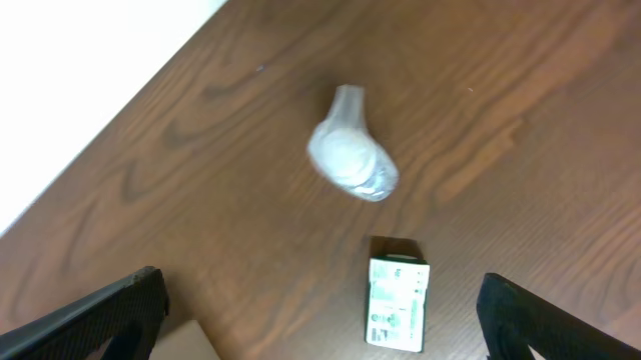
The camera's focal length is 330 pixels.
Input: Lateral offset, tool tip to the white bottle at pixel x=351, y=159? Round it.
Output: right by 2 centimeters
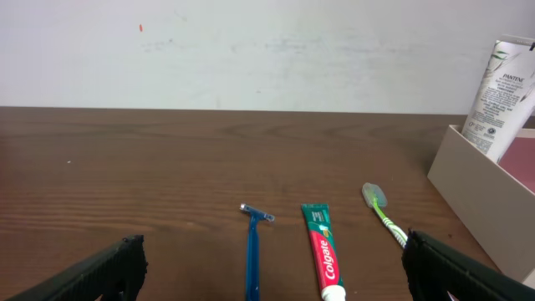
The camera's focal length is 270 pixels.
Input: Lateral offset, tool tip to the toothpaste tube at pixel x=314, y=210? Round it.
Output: right by 6 centimeters
